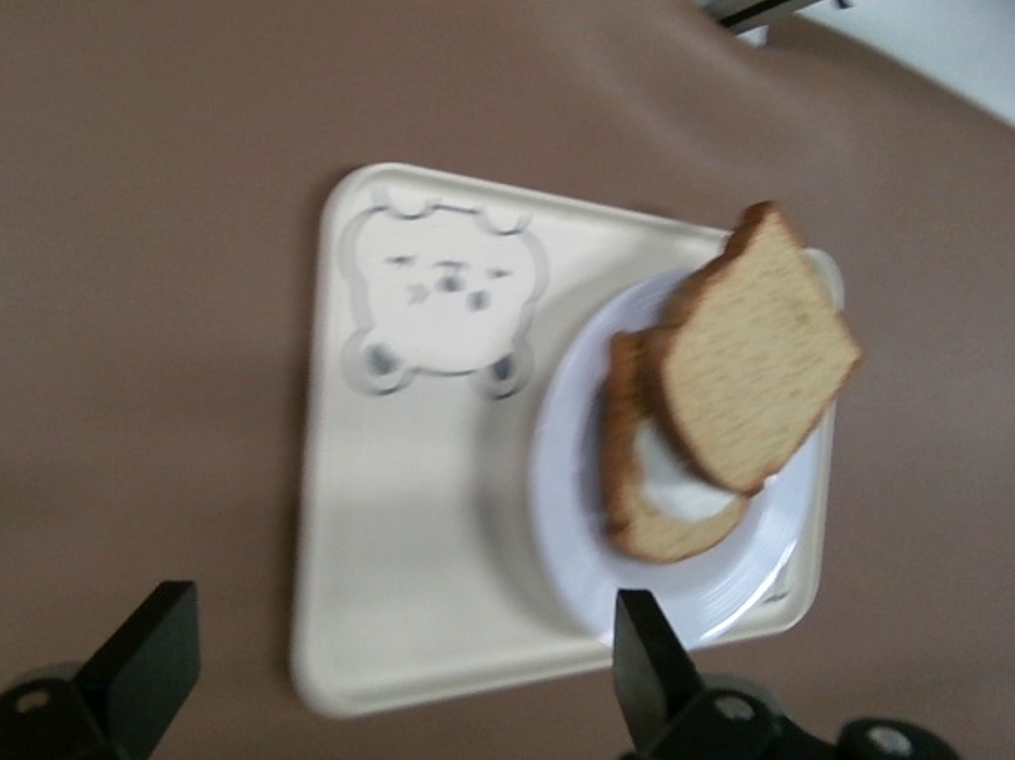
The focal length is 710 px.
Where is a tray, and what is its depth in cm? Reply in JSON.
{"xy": [410, 514], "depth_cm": 36.0}
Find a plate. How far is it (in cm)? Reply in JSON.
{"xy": [565, 496], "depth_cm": 39.9}
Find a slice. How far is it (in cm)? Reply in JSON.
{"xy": [758, 370], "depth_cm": 38.3}
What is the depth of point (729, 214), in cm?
46.4
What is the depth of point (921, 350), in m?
0.576
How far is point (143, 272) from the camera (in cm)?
29.8
